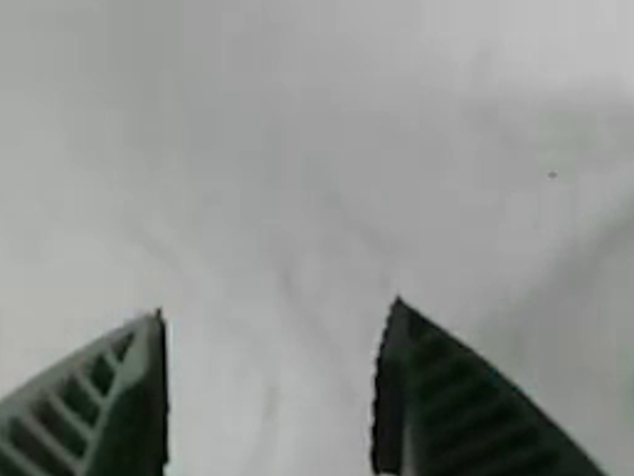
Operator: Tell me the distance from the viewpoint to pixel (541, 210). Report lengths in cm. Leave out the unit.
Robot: 31.2
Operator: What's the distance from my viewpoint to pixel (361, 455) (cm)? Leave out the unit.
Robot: 31.3
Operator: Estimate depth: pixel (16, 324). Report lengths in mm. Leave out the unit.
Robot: 324
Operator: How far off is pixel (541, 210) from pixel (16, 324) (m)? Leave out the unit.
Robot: 0.153
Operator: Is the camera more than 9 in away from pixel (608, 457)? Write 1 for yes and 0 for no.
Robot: 1
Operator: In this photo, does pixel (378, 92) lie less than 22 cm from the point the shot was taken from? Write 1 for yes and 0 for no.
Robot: 0
